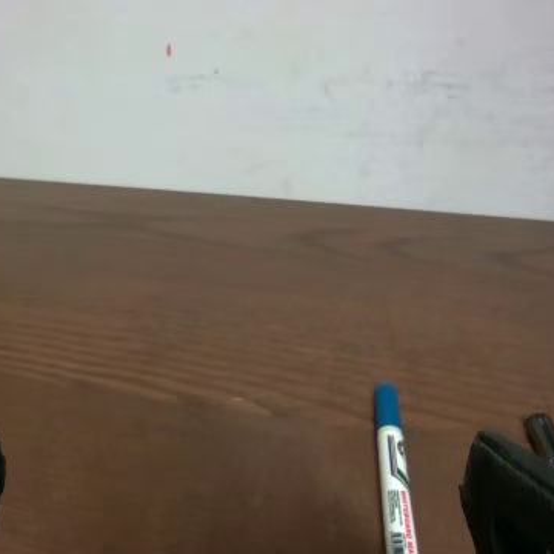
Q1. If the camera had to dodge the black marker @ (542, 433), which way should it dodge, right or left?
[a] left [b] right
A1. [a]

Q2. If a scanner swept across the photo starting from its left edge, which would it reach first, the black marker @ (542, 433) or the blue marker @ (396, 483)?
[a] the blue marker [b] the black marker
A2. [a]

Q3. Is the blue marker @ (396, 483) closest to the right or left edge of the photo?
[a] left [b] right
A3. [b]

